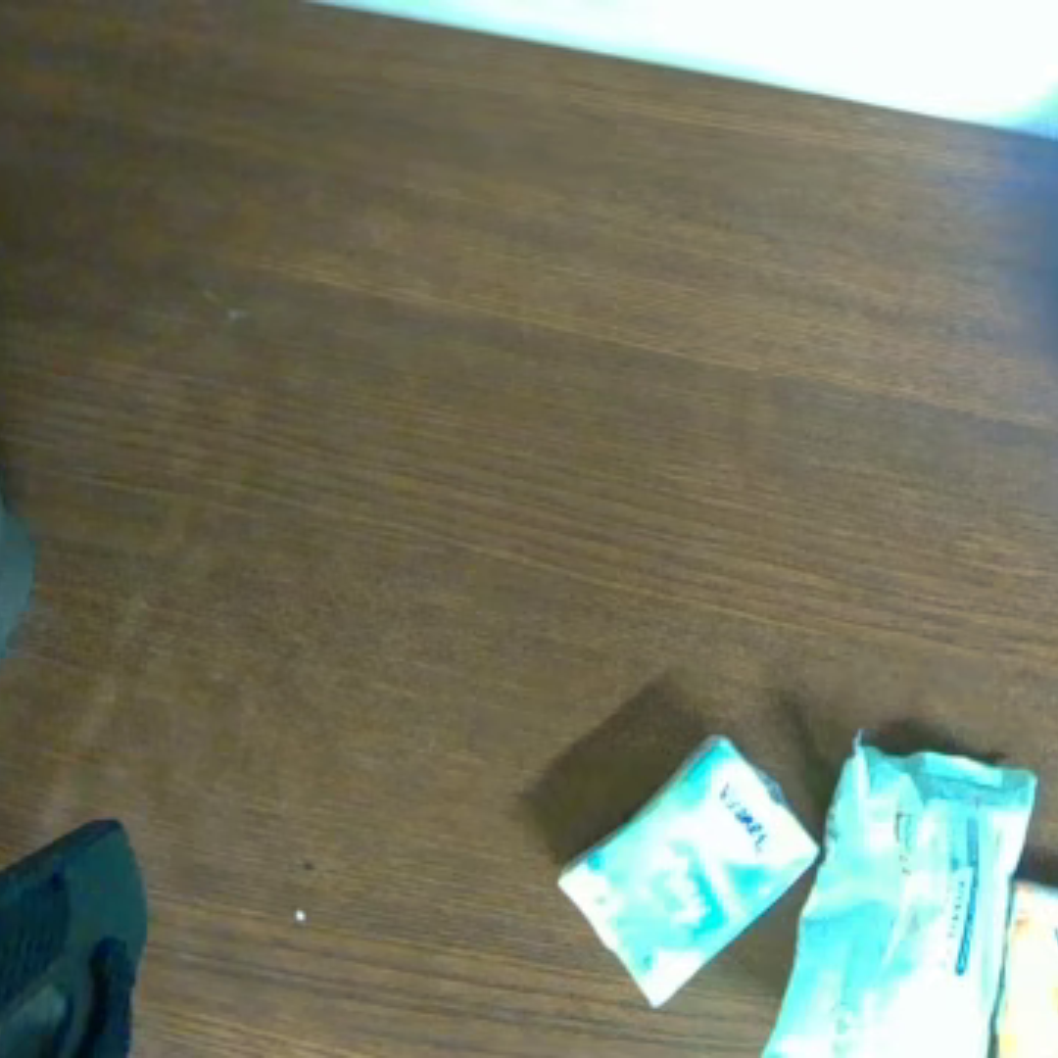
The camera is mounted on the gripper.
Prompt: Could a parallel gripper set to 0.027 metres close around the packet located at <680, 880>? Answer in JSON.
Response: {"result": false}

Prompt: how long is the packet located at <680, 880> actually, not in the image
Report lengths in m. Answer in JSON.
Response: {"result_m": 0.077}

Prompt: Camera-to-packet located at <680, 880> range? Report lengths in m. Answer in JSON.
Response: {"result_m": 0.316}

